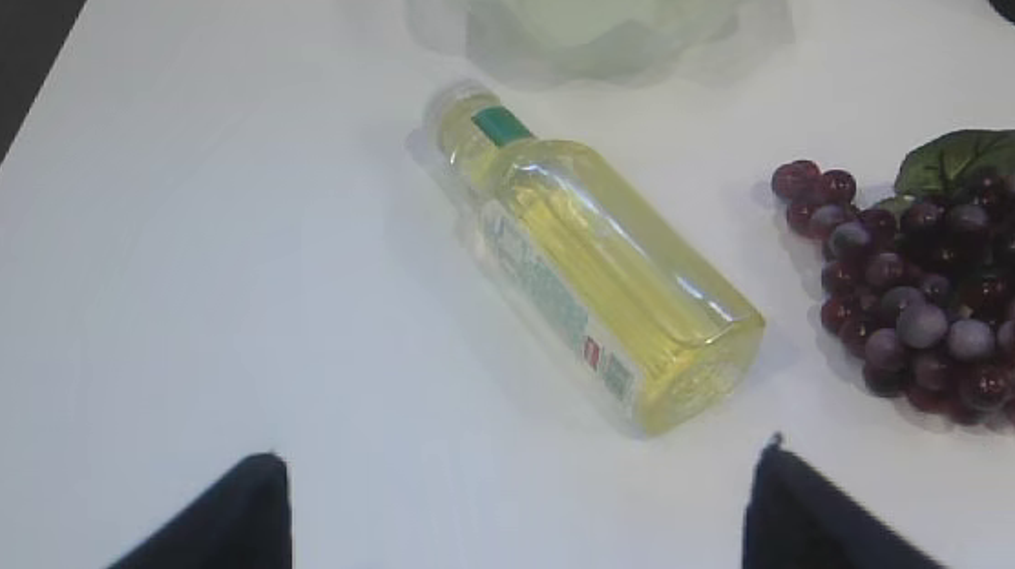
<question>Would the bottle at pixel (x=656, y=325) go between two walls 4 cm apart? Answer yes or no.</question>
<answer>no</answer>
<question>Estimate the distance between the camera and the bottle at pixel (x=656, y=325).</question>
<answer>About 35.8 cm.</answer>
